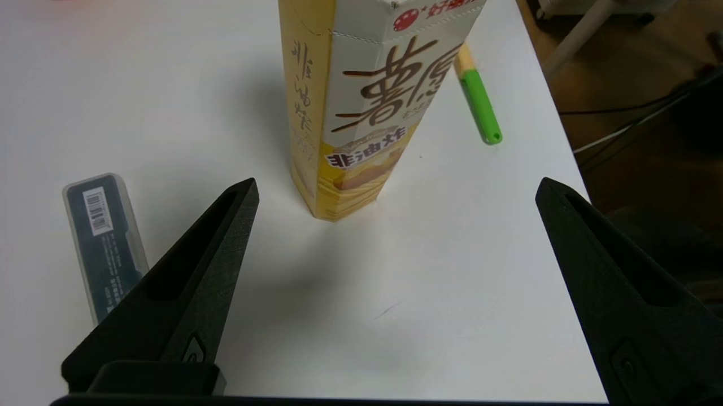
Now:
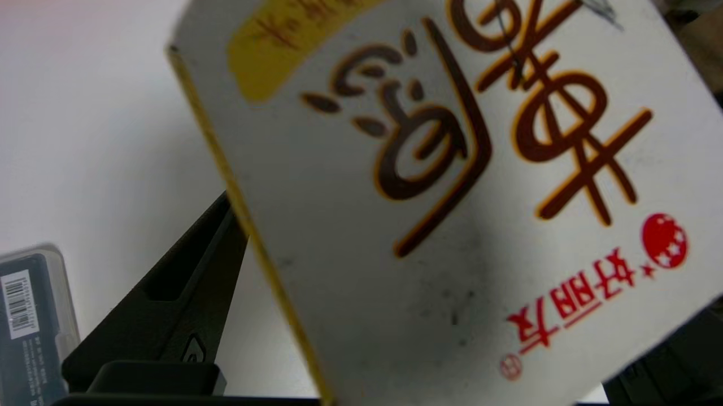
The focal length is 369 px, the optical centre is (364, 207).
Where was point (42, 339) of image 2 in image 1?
[116, 235]
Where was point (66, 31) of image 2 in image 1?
[118, 24]
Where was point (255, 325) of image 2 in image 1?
[278, 229]
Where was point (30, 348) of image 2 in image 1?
[107, 241]
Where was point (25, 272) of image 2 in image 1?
[100, 188]
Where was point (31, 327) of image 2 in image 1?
[107, 227]
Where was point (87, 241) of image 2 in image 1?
[142, 171]
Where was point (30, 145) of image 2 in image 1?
[96, 105]
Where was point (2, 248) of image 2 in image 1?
[80, 178]
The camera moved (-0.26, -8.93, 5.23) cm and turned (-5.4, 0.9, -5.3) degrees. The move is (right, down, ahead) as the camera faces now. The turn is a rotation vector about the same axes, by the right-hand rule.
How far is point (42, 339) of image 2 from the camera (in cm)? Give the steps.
Same point in image 1: (116, 235)
Lens distortion: small
Corrected for the turn = (116, 235) rotated by (5.4, -0.9, 5.3) degrees = (108, 177)
Disparity in y = 177 - 339 = -162 px
Pixels from centre = 177 - 207 = -30 px
Depth = (focal length * move down - pixels from centre * move ahead) / disparity = (369 * (-8.93) - (-30) * 5.23) / (-162) = (-3295.17 - (-156.9)) / (-162) = -3138.27 / (-162) = 19.4 cm
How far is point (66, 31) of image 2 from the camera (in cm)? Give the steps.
Same point in image 1: (118, 24)
Lens distortion: small
Corrected for the turn = (118, 24) rotated by (5.4, -0.9, 5.3) degrees = (116, -48)
Disparity in y = -48 - 31 = -79 px
Pixels from centre = -48 - 207 = -255 px
Depth = (focal length * move down - pixels from centre * move ahead) / disparity = (369 * (-8.93) - (-255) * 5.23) / (-79) = (-3295.17 - (-1333.65)) / (-79) = -1961.52 / (-79) = 24.8 cm
